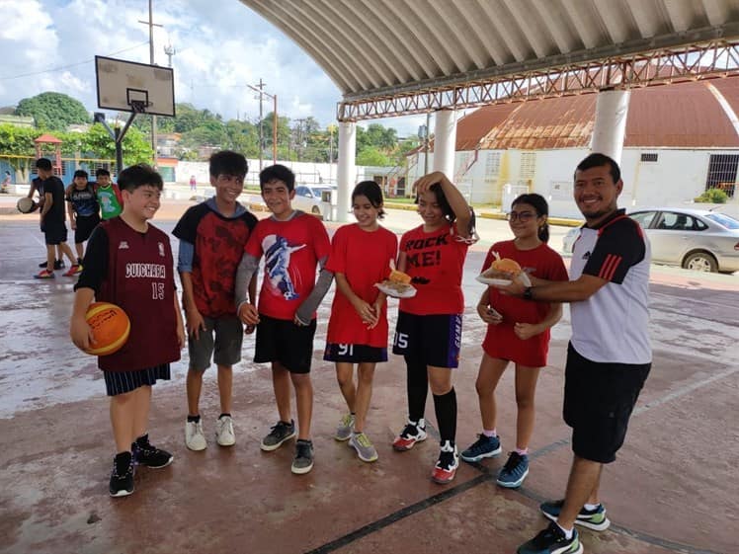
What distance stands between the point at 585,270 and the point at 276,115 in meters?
36.2

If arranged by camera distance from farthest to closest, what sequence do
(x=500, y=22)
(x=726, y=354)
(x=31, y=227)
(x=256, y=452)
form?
(x=31, y=227) → (x=500, y=22) → (x=726, y=354) → (x=256, y=452)

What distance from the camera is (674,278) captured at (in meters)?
9.73

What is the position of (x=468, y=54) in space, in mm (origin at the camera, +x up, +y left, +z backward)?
(5877, -2626, -13445)

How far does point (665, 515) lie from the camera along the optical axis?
8.38 ft

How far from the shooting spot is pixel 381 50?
15.3 m

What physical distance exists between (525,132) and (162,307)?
33830 millimetres

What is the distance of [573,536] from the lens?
2.23 meters

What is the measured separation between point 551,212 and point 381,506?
83.7ft

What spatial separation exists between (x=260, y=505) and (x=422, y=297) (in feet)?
4.43

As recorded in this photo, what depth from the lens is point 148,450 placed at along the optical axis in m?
2.84

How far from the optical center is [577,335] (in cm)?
223

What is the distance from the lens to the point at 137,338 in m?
2.57

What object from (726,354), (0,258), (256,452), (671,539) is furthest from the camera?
(0,258)

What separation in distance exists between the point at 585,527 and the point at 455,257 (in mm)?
1478

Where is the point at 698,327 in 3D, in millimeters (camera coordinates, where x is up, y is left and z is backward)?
(-646, -4225, -6519)

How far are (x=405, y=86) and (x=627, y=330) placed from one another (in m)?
15.0

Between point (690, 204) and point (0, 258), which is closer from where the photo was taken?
point (0, 258)

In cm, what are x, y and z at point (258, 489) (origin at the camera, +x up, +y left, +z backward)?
(-110, 58, -264)

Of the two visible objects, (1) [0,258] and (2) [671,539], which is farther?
(1) [0,258]

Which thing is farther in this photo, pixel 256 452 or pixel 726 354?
pixel 726 354

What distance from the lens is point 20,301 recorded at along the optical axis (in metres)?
6.35

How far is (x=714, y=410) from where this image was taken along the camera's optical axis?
3.94 m
